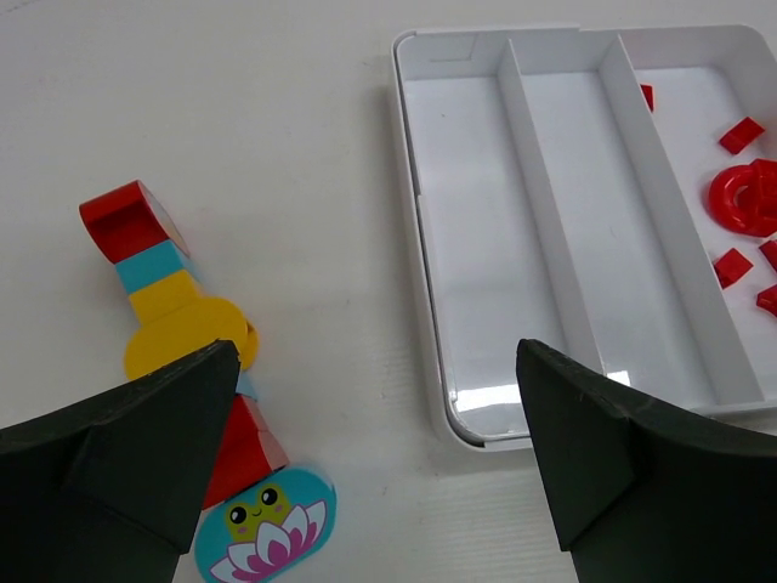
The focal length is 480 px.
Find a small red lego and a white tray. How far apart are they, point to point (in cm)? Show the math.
Small red lego: at (732, 266), depth ≈ 28.4 cm
White tray: at (562, 230), depth ≈ 27.9 cm
Difference across the image ≈ 10.8 cm
Depth difference = 28.4 − 27.9 = 0.5 cm
Straight-line distance = √(difference across the image² + depth difference²) = √(10.8² + 0.5²) = 10.8 cm
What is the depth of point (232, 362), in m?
0.150
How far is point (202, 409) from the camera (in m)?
0.126
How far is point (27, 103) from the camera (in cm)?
33.5
